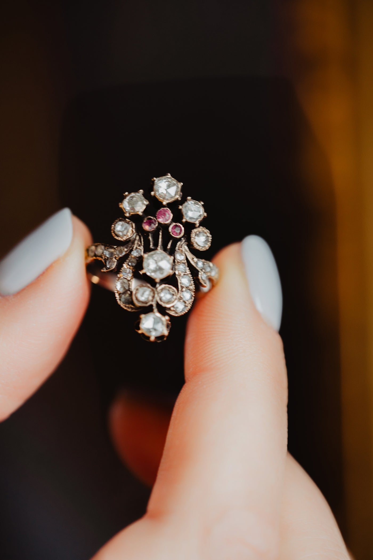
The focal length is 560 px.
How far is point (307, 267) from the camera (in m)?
0.107
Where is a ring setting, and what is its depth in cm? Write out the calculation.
Location: (154, 258)
Edge pixels: (146, 338), (167, 174)
Size in pixels = √((167 - 146)² + (338 - 174)²) = 165 px
True size ≈ 2.3 cm
Distance from the camera = focal length × true size / size in pixels = 560 × 2.3 / 165 = 7.8 cm
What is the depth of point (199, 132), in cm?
10.8
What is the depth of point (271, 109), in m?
0.110
